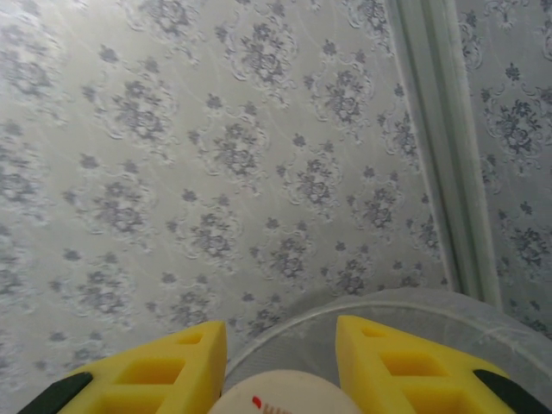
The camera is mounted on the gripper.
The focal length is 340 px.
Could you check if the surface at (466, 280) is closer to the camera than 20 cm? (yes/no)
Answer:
no
